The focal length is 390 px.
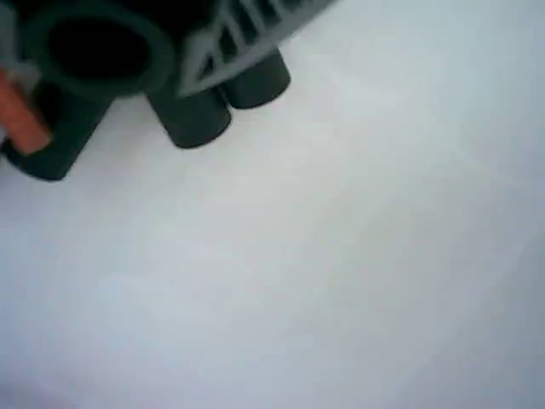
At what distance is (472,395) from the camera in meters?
0.18

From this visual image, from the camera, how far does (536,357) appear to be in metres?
0.18

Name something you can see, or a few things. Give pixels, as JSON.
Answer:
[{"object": "sleeve", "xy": [64, 128]}]

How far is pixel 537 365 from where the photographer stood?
0.18 metres
